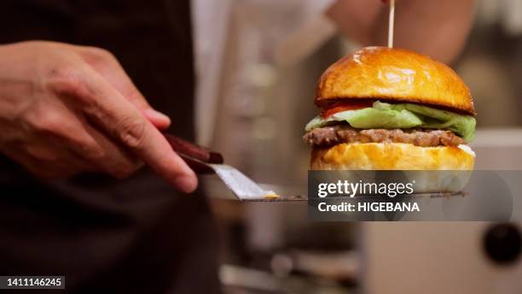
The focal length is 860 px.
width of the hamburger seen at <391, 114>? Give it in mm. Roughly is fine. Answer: 110mm
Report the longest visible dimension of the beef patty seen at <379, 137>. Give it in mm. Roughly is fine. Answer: Around 110mm, longest side.
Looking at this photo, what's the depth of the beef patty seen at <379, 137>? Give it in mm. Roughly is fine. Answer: Looks like 586mm.
